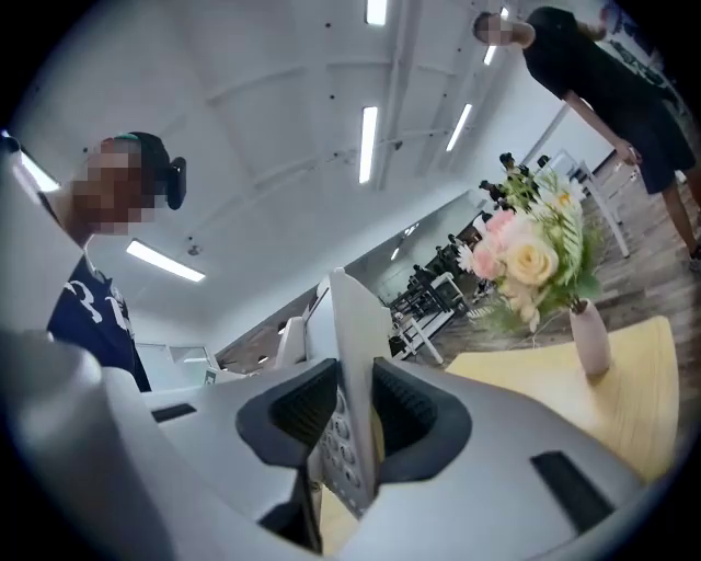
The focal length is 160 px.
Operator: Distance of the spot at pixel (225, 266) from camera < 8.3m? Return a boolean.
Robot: True
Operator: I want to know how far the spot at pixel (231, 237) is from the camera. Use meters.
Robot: 3.04
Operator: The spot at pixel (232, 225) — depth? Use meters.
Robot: 2.84
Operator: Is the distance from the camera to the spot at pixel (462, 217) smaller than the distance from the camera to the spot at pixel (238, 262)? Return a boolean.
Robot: False
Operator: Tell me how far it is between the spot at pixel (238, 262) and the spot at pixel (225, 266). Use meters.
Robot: 0.34
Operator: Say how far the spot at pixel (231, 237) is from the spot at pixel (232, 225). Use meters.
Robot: 0.33
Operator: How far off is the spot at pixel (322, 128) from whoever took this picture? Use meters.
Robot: 2.29
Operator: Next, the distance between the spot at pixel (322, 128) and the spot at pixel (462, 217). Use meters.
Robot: 5.97
